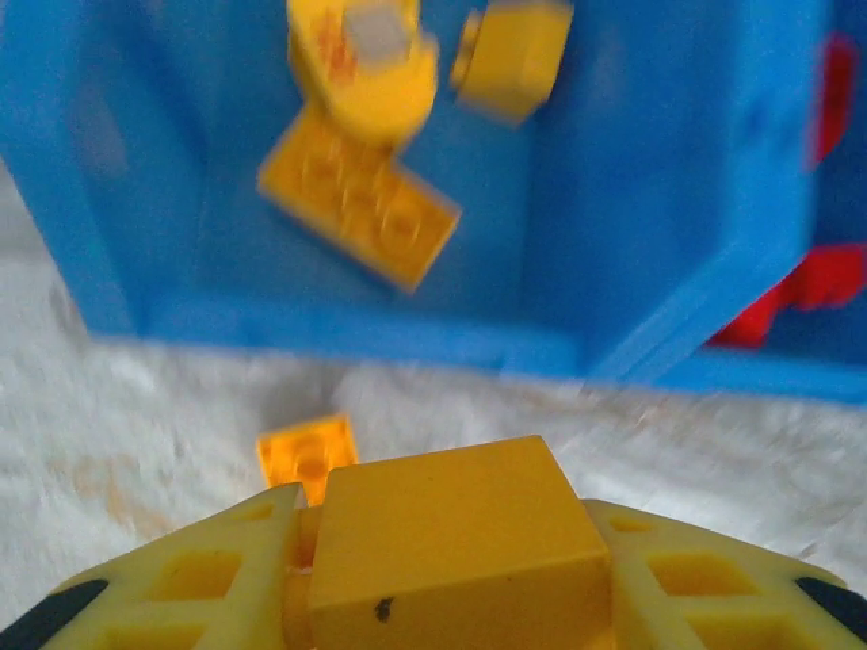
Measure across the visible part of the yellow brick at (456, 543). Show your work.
True size ~ 3.8 cm
Endpoints: (317, 543), (606, 543)
Apparent size = 606 - 317 = 289 px
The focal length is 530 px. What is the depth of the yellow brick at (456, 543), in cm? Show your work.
Distance = focal length * true size / apparent size = 530 * 3.8 / 289 = 7.0 cm
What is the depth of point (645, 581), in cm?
6.2
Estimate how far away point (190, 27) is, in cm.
16.5
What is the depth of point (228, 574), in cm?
7.1
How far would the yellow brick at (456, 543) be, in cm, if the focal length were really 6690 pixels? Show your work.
Distance = focal length * true size / apparent size = 6690 * 3.8 / 289 = 88.0 cm
